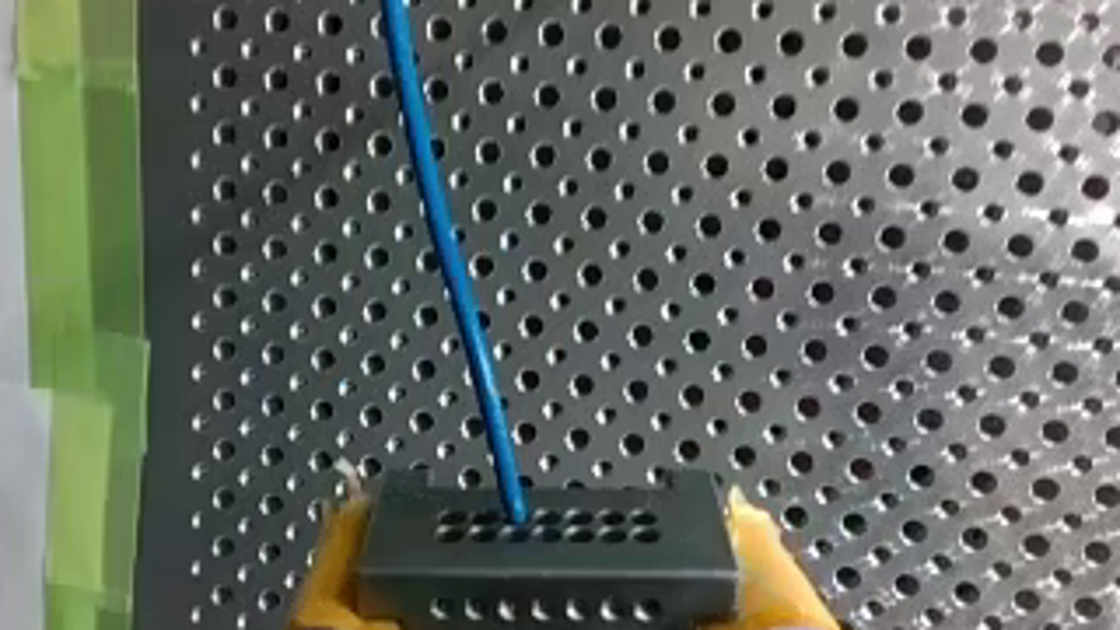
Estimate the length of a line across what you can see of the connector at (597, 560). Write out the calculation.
Physical size: about 4.1 cm
Endpoints: (358, 560), (736, 560)
Apparent size = 736 - 358 = 378 px
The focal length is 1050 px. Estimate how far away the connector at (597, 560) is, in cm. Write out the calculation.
Distance from the camera = focal length * physical size / apparent size = 1050 * 4.1 / 378 = 11.4 cm
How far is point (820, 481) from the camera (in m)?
0.38
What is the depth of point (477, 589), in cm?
11.1
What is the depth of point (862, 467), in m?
0.37
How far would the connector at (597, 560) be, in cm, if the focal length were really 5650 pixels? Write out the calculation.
Distance from the camera = focal length * physical size / apparent size = 5650 * 4.1 / 378 = 61.3 cm
